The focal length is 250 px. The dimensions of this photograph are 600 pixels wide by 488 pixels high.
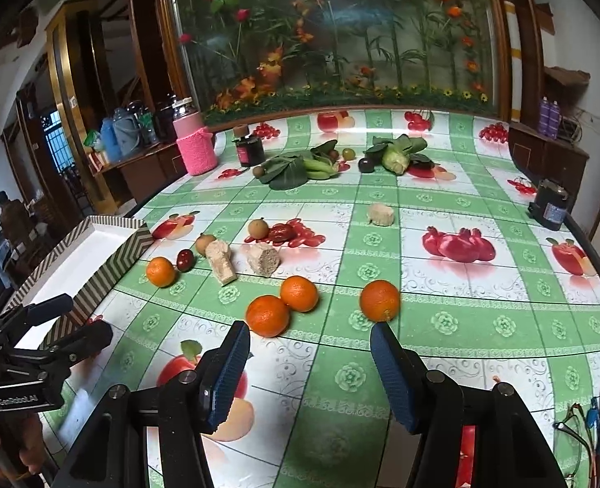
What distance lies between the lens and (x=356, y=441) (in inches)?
4.50

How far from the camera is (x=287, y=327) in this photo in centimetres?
19.3

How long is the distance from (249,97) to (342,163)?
1.073m

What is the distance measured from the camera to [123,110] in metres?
1.202

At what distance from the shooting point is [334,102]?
1.178 meters

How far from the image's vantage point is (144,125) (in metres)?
1.341

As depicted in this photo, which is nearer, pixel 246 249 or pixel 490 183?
pixel 246 249

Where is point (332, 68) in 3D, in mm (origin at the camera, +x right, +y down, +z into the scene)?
(160, -918, 1085)

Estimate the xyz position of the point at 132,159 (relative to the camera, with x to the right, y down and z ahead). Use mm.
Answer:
(-1087, -570, 1323)

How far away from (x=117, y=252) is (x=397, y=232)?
35.1 cm

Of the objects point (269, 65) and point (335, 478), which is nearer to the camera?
point (335, 478)

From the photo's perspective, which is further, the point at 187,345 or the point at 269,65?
the point at 269,65

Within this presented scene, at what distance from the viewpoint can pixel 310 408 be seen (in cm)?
13.7

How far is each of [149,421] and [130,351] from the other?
185 millimetres

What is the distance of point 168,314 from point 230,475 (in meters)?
0.164

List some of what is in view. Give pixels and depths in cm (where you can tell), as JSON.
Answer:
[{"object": "lone orange", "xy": [379, 300], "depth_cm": 16.9}, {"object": "black canister", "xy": [550, 207]}]

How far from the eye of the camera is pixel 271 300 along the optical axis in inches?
7.26

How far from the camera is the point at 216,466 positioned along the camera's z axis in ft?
0.353
